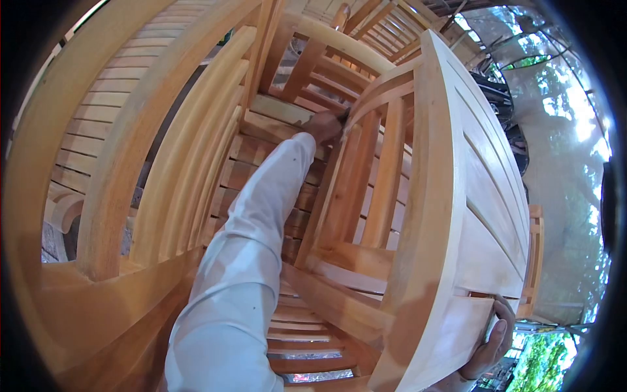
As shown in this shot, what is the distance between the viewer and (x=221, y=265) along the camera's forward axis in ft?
0.703

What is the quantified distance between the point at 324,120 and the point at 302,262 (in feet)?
1.091

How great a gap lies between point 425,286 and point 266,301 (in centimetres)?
16.7

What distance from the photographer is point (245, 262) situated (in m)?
0.215

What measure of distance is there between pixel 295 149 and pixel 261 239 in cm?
19.2

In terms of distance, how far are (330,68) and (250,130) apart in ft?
0.942

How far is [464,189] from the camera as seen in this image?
144mm

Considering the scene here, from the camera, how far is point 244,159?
522 millimetres

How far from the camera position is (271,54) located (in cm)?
40.9

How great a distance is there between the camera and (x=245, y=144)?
0.524m

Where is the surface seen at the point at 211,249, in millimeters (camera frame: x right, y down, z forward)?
(-130, 57, 241)

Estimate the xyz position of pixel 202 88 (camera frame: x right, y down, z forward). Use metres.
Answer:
(-0.107, -0.118, 0.154)

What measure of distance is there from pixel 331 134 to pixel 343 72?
0.669 ft

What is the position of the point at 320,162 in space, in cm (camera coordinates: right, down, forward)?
(3.3, -13.5, 61.2)

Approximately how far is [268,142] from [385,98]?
35.2 centimetres

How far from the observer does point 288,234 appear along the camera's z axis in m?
0.559

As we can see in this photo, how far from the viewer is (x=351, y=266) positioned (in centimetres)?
25.1

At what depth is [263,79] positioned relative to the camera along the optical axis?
486 millimetres
